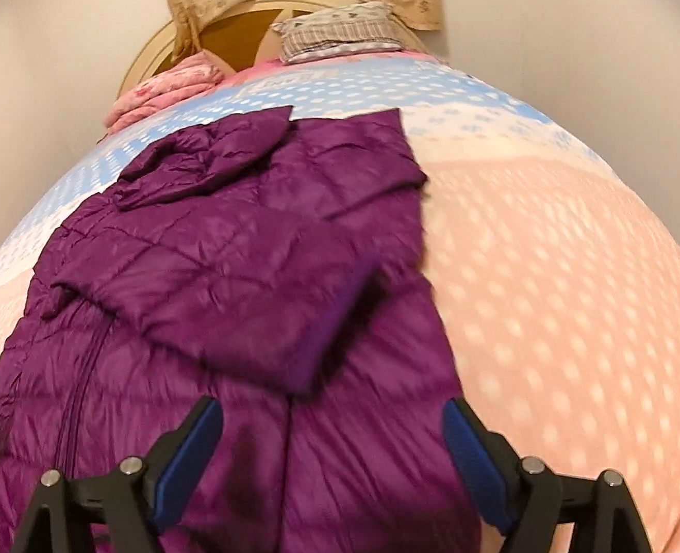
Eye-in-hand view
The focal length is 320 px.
The distance between the camera and the point at (313, 552) comes out to 8.5 cm.
The nearer to the camera, of the point at (196, 441) and the point at (456, 478), is the point at (196, 441).
Seen from the camera, the point at (552, 130) lies further off than the point at (491, 140) by about 5.5 cm.
